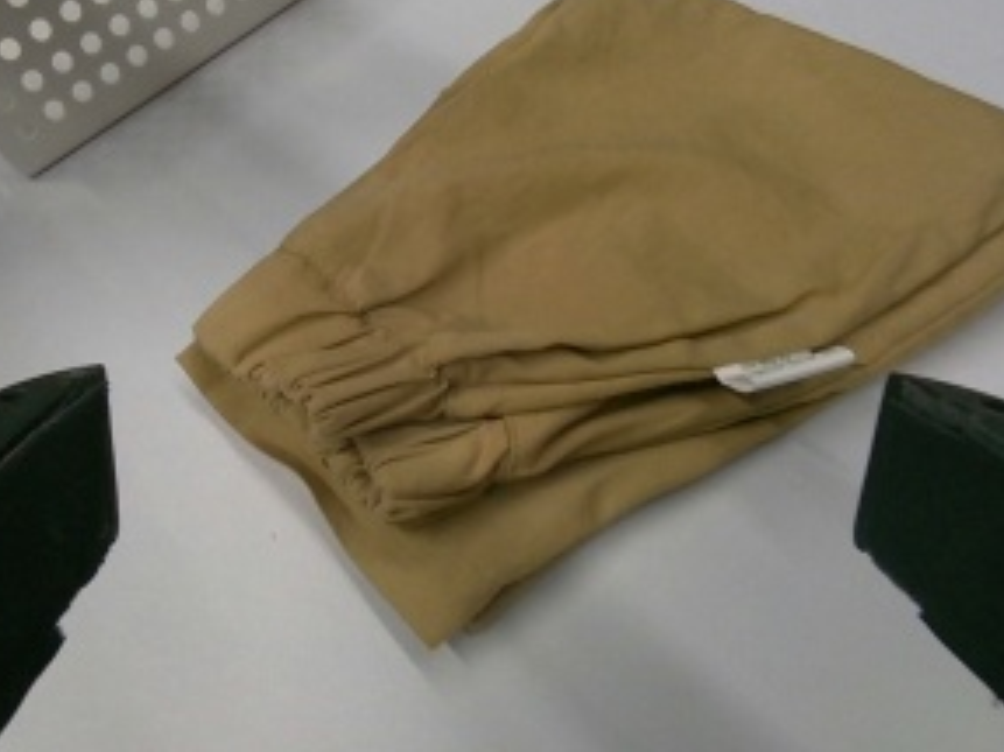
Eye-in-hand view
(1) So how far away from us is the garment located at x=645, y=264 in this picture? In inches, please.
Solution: I'd say 8.2 in.
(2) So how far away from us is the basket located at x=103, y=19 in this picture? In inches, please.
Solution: I'd say 12.9 in.
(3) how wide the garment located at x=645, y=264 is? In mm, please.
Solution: Best guess: 219 mm.
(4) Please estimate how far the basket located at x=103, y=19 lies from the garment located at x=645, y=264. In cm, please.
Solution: Around 25.7 cm, point to point.
